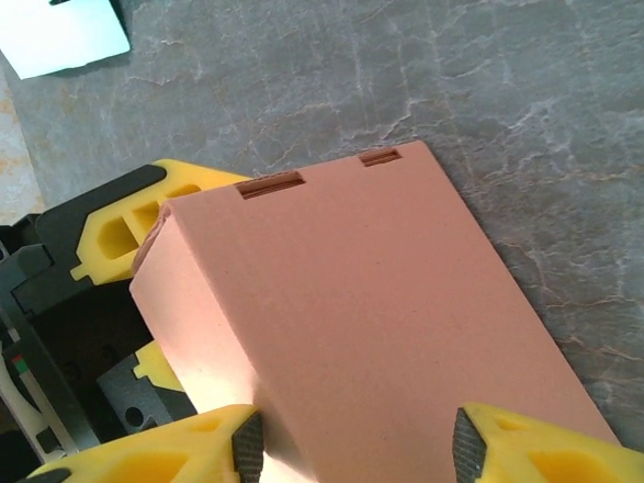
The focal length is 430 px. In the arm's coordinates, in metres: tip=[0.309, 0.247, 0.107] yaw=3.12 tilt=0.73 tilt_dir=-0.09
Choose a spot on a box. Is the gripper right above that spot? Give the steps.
Box: at (335, 295)
Where the gripper would land: (362, 417)
Offset right in the picture ≈ -0.019 m
Offset up in the picture ≈ 0.019 m
Picture right, in the arm's axes = (cos(yaw), sin(yaw)) = (cos(3.12), sin(3.12)) = (-1.000, 0.022)
Picture up, in the arm's axes = (-sin(yaw), cos(yaw)) = (-0.022, -1.000)
Move = offset right * picture right + offset up * picture up = -0.019 * (-1.000, 0.022) + 0.019 * (-0.022, -1.000) = (0.019, -0.019) m
Goal = tip + move = (0.309, 0.247) + (0.019, -0.019) = (0.328, 0.228) m
Length of the move = sqrt(0.019^2 + (-0.019)^2) = 0.027 m
Lined up (within 0.02 m)? 0.027 >= 0.02, so no
